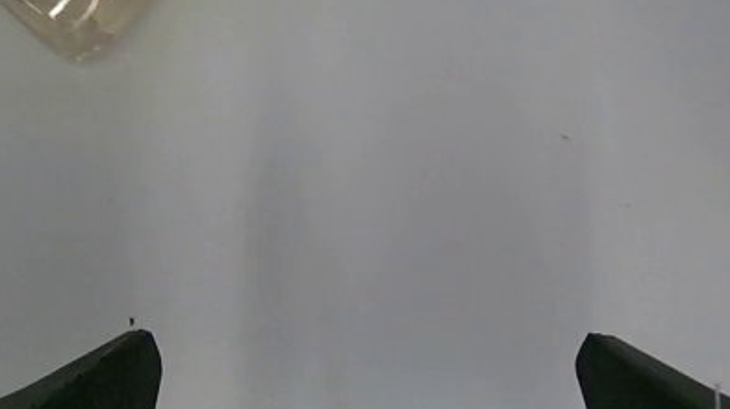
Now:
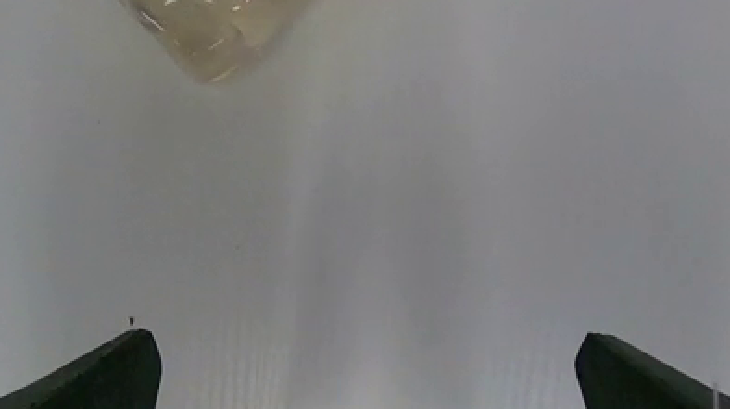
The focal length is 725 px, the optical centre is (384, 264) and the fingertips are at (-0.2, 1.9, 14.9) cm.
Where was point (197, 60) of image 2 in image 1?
[67, 36]
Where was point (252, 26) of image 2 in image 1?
[111, 15]
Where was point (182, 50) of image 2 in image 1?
[54, 28]
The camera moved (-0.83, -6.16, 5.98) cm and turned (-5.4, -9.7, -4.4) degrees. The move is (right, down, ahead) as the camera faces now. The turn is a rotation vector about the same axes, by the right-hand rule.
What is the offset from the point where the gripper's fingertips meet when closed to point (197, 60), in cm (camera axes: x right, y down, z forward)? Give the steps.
In image 1: (67, 36)
Lens distortion: small
Corrected for the turn = (67, 36) rotated by (5.4, 9.7, 4.4) degrees = (216, -45)
Disparity in y = -45 - 60 = -105 px
Pixels from centre = -45 - 264 = -309 px
Depth = (focal length × move down - pixels from centre × move ahead) / disparity = (725 × (-6.16) - (-309) × 5.98) / (-105) = (-4466 - (-1847.82)) / (-105) = -2618.18 / (-105) = 24.9 cm
Right of the camera = (x - centre x) × depth / focal length = (197 - 384) × 24.9 / 725 = -6.4 cm
Down from the camera = (y - centre y) × depth / focal length = (60 - 264) × 24.9 / 725 = -7.0 cm
Offset = (right, down, depth) - fingertips = (-6.4, -7.0, 24.9) - (-0.2, 1.9, 14.9) = (-6.2, -8.9, 10.0) cm
Between the fingers? no
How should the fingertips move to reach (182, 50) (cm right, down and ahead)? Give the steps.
In image 1: (54, 28)
Lens distortion: small
Corrected for the turn = (54, 28) rotated by (5.4, 9.7, 4.4) degrees = (205, -54)
Disparity in y = -54 - 50 = -104 px
Pixels from centre = -54 - 264 = -318 px
Depth = (focal length × move down - pixels from centre × move ahead) / disparity = (725 × (-6.16) - (-318) × 5.98) / (-104) = (-4466 - (-1901.64)) / (-104) = -2564.36 / (-104) = 24.7 cm
Right of the camera = (x - centre x) × depth / focal length = (182 - 384) × 24.7 / 725 = -6.9 cm
Down from the camera = (y - centre y) × depth / focal length = (50 - 264) × 24.7 / 725 = -7.3 cm
Offset = (right, down, depth) - fingertips = (-6.9, -7.3, 24.7) - (-0.2, 1.9, 14.9) = (-6.7, -9.2, 9.8) cm
Between the fingers? no
